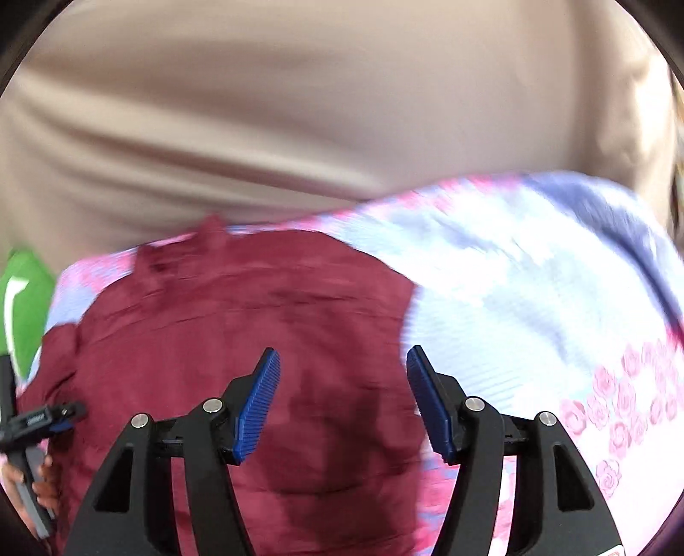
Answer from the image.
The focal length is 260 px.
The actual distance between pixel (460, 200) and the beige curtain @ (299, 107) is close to 19.2 cm.
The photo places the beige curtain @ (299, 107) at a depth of 19.6 cm.
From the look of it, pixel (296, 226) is 29.4 cm from the camera.
